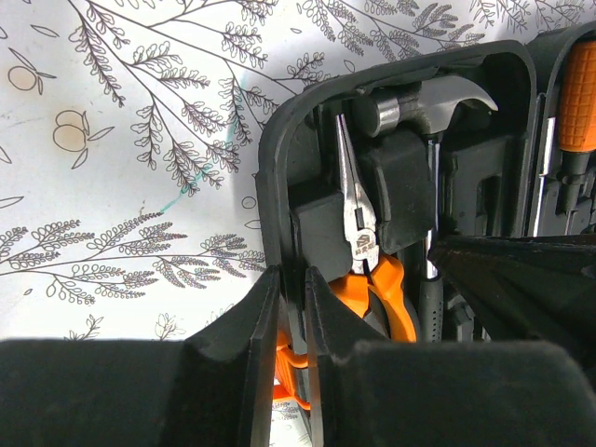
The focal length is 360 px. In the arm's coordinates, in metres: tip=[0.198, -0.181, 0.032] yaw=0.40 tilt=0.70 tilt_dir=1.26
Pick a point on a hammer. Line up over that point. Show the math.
Hammer: pixel (426, 102)
Spot straight below the gripper: (291, 273)
Offset right in the picture: about 0.063 m
Offset up in the picture: about 0.066 m
Picture right, in the arm's axes = (cos(yaw), sin(yaw)) = (cos(0.40), sin(0.40)) = (0.921, 0.389)
Picture up, in the arm's axes = (-sin(yaw), cos(yaw)) = (-0.389, 0.921)
Move = offset right * picture right + offset up * picture up = 0.063 * (0.921, 0.389) + 0.066 * (-0.389, 0.921) = (0.032, 0.085) m
Target = tip + move = (0.198, -0.181) + (0.032, 0.085) = (0.230, -0.096) m
Length of the move = sqrt(0.032^2 + 0.085^2) = 0.091 m
Already lined up (within 0.02 m)? 0.091 >= 0.02, so no
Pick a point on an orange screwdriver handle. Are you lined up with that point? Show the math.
Orange screwdriver handle: pixel (575, 123)
Spot straight below the gripper: (291, 273)
Offset right in the picture: about 0.189 m
Offset up in the picture: about 0.052 m
Picture right, in the arm's axes = (cos(yaw), sin(yaw)) = (cos(0.40), sin(0.40)) = (0.921, 0.389)
Picture up, in the arm's axes = (-sin(yaw), cos(yaw)) = (-0.389, 0.921)
Move = offset right * picture right + offset up * picture up = 0.189 * (0.921, 0.389) + 0.052 * (-0.389, 0.921) = (0.154, 0.121) m
Target = tip + move = (0.198, -0.181) + (0.154, 0.121) = (0.352, -0.060) m
Length of the move = sqrt(0.154^2 + 0.121^2) = 0.196 m
Lined up (within 0.02 m)? 0.196 >= 0.02, so no
